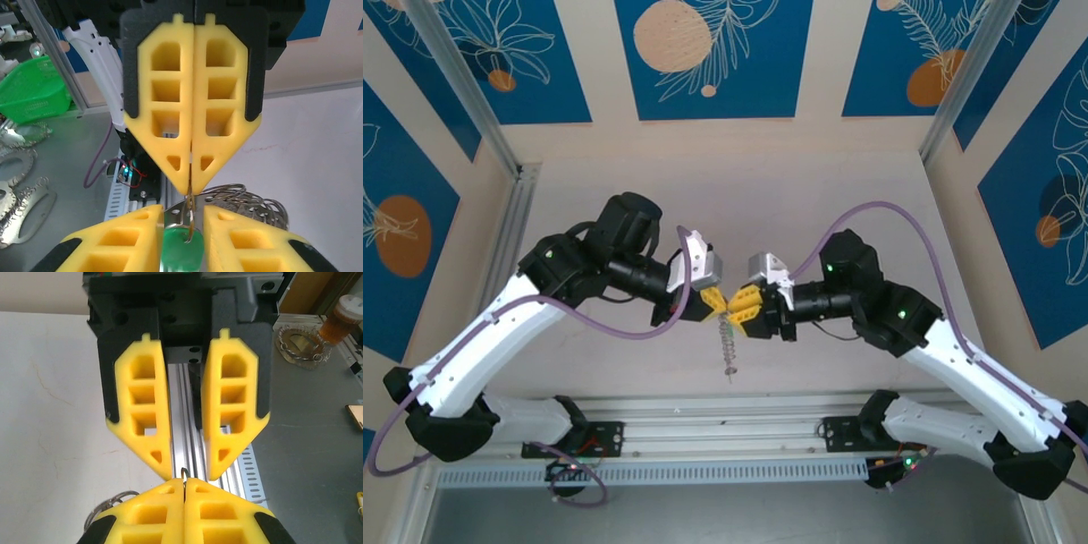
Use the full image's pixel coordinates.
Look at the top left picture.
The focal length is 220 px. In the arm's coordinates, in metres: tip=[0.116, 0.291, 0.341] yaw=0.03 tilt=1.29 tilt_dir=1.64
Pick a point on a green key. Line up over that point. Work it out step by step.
Green key: at (182, 249)
Where the gripper would land: (183, 215)
Error right in the image: about -0.004 m
Error up in the image: about -0.004 m
Image right, in the arm's axes = (cos(yaw), sin(yaw)) = (cos(0.03), sin(0.03)) = (1.000, 0.030)
Image up, in the arm's axes = (-sin(yaw), cos(yaw)) = (-0.030, 1.000)
Move = error right * image right + error up * image up = -0.004 * (1.000, 0.030) + (-0.004) * (-0.030, 1.000) = (-0.004, -0.004) m
Goal = tip + move = (0.116, 0.291) + (-0.004, -0.004) = (0.112, 0.287) m
Length of the move = sqrt((-0.004)^2 + (-0.004)^2) = 0.006 m
Lined up before moving (within 0.02 m)? 0.006 < 0.02, so yes
